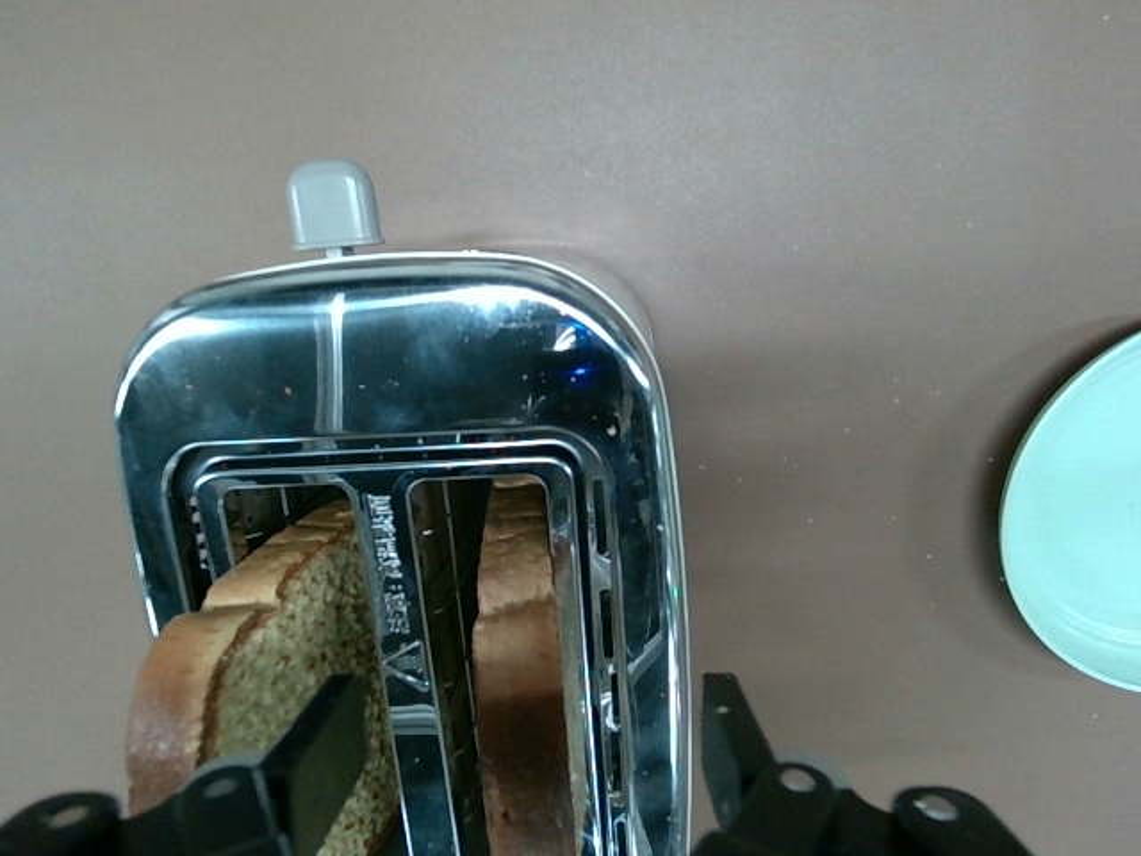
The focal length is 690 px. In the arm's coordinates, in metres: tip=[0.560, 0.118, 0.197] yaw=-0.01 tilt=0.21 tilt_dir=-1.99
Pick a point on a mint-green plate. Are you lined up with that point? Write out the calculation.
Mint-green plate: pixel (1072, 500)
Going straight down, the gripper lands at: (533, 697)
Gap right in the image ≈ 0.244 m
Gap up in the image ≈ -0.025 m (measured parallel to the ground, though from here the point appears above the landing spot)
Image right, in the arm's axes = (cos(yaw), sin(yaw)) = (cos(-0.01), sin(-0.01)) = (1.000, -0.010)
Image up, in the arm's axes = (-sin(yaw), cos(yaw)) = (0.010, 1.000)
Move = gap right × image right + gap up × image up = 0.244 × (1.000, -0.010) + (-0.025) × (0.010, 1.000) = (0.244, -0.027) m
Goal = tip + move = (0.560, 0.118) + (0.244, -0.027) = (0.804, 0.091) m
Length of the move = √(0.244² + (-0.027)²) = 0.245 m
Lined up (within 0.02 m)? 0.245 ≥ 0.02, so no
